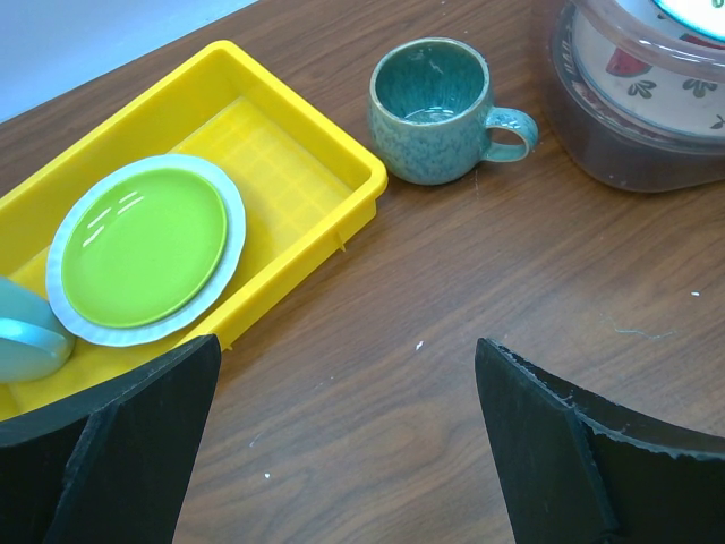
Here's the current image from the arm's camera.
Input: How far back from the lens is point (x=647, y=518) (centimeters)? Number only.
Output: 6.0
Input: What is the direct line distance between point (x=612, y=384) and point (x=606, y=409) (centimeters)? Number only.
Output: 27.0
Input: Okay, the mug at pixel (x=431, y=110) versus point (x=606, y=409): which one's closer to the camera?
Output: point (x=606, y=409)
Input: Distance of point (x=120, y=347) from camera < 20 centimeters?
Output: no
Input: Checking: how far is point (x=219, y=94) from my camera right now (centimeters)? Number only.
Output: 45.4
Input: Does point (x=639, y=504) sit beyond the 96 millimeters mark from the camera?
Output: no
